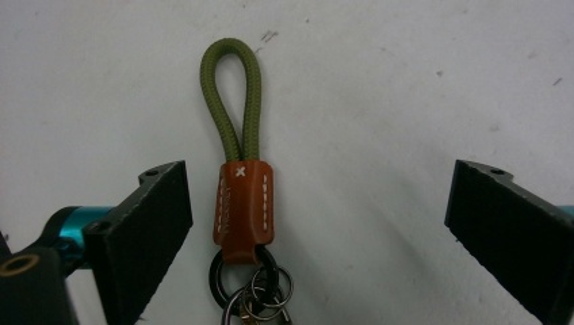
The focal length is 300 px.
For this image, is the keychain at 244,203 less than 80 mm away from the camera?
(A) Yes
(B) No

B

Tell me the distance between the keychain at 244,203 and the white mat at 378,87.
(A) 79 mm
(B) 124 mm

A

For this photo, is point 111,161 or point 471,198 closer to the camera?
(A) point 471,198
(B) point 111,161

A

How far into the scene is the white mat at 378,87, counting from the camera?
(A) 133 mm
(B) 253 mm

A

